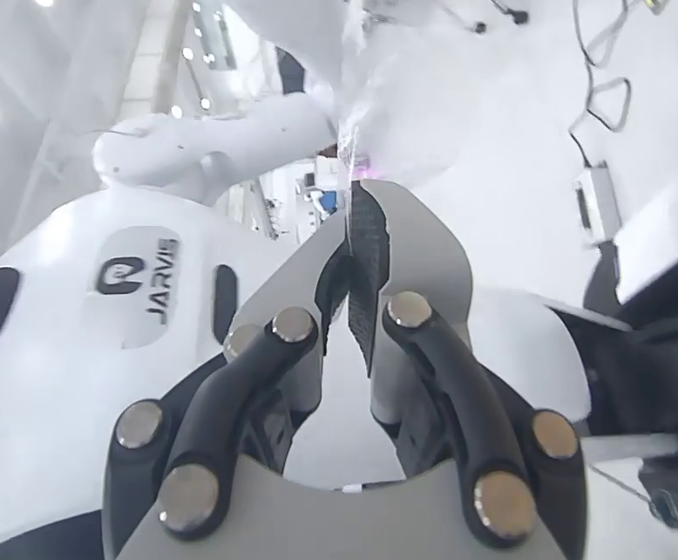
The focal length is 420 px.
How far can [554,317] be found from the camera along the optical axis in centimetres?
53.6

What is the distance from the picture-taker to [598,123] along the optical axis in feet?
4.143

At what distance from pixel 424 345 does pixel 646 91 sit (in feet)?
4.585

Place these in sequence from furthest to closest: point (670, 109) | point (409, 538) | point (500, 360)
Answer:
point (670, 109) → point (500, 360) → point (409, 538)

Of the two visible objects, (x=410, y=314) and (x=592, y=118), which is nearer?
(x=410, y=314)

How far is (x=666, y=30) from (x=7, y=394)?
1.456 meters

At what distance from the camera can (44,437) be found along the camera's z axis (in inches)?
10.64

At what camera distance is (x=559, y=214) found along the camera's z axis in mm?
1525

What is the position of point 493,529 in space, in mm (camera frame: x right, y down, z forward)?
(20, 33, 59)

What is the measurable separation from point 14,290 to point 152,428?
316mm

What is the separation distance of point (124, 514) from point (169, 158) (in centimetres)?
44.7

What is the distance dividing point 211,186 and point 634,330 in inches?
31.35

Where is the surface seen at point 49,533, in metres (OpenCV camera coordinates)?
(-0.171, 0.149, 0.264)

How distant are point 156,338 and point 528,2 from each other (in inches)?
75.98

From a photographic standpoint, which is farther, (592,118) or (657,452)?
(592,118)

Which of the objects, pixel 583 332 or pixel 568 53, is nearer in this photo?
pixel 583 332

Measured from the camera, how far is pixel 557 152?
1.489 meters

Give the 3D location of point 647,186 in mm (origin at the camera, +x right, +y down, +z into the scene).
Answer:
(875, -256, 1104)

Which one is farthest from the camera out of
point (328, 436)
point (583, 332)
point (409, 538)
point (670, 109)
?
point (670, 109)

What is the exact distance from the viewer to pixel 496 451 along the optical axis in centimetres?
6.7

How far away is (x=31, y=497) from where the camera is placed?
264mm

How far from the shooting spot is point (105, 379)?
27.8 centimetres

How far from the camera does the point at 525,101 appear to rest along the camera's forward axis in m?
1.653
